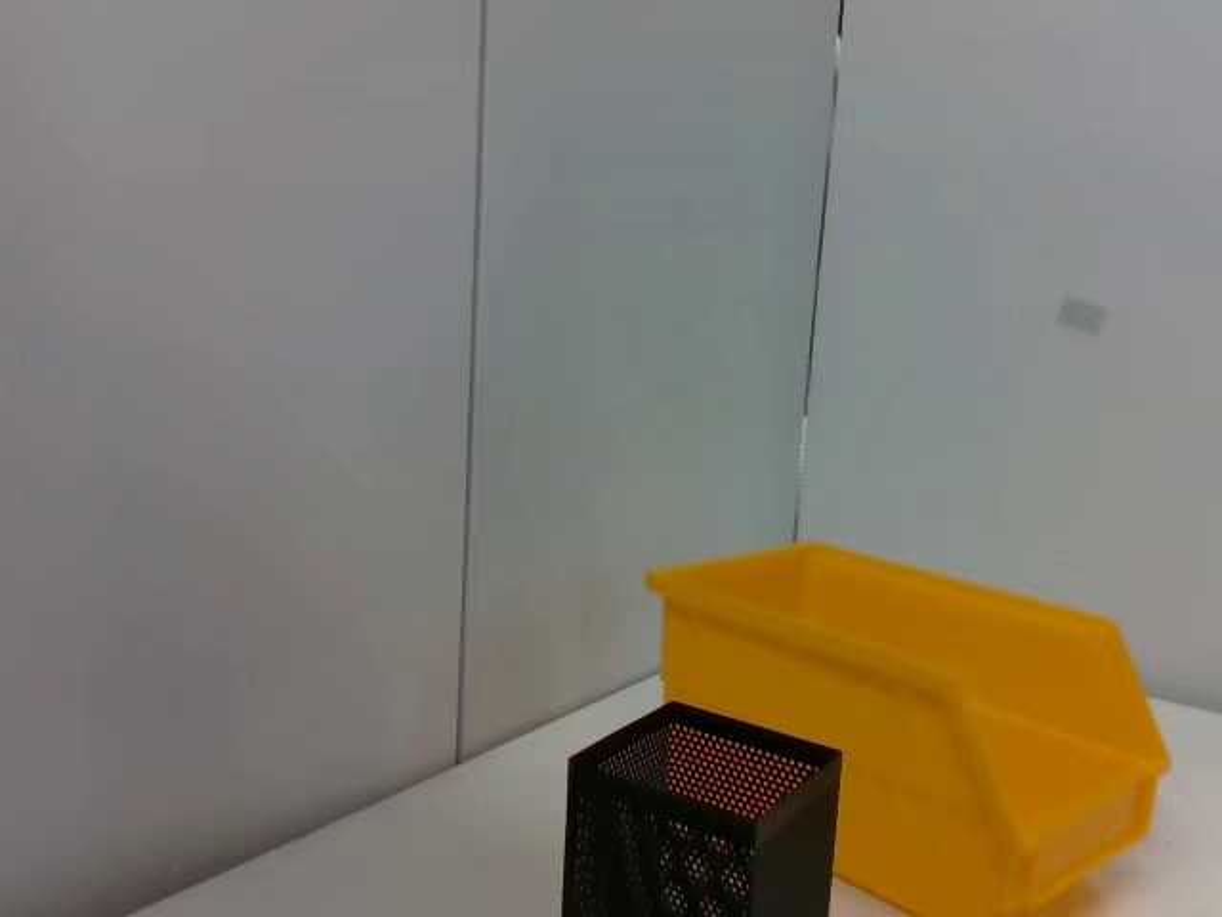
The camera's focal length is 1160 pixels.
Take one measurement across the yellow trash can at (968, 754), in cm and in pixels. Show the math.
True size ~ 23.6 cm
Opposite edges: (664, 676), (1153, 803)
Size in the image = sqrt((1153 - 664)**2 + (803 - 676)**2) = 505 px
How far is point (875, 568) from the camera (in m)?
0.662
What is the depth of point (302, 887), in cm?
51.5
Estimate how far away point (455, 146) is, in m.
0.571
